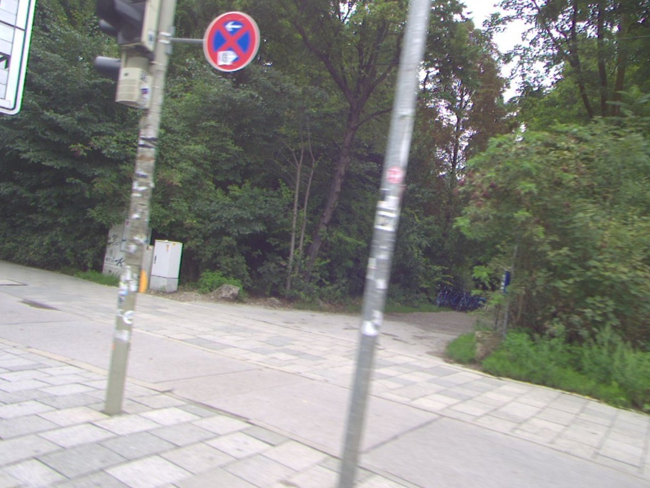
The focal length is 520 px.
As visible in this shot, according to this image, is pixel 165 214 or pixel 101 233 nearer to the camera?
pixel 165 214

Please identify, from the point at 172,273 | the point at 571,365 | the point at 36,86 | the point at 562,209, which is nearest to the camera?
the point at 571,365

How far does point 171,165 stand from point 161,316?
5.36 metres

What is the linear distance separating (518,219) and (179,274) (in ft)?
26.3

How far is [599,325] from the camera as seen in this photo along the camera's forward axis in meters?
7.37

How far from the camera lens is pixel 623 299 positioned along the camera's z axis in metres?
7.44

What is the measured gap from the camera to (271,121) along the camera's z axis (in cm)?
1467

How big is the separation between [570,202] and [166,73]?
7.18 metres

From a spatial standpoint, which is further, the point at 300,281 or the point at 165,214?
the point at 300,281

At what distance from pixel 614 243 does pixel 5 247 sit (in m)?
15.5

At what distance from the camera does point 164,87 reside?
392 cm

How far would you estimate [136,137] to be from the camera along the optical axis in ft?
42.3

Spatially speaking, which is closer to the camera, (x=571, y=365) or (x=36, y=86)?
(x=571, y=365)

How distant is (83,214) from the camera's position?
14.1 meters

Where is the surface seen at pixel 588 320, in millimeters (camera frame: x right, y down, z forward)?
(4062, 1124, 7640)

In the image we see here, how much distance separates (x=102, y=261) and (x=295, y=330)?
7.29 metres

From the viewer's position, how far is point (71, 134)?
13.2m

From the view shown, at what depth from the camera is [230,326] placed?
8836 millimetres

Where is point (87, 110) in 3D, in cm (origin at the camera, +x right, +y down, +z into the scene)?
(-561, -306, 1282)

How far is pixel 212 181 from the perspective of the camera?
1383cm

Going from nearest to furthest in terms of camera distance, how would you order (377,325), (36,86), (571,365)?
(571,365) < (377,325) < (36,86)

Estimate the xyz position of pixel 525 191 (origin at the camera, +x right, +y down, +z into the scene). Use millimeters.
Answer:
(3088, -783, 7769)

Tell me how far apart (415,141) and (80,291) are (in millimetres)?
9718
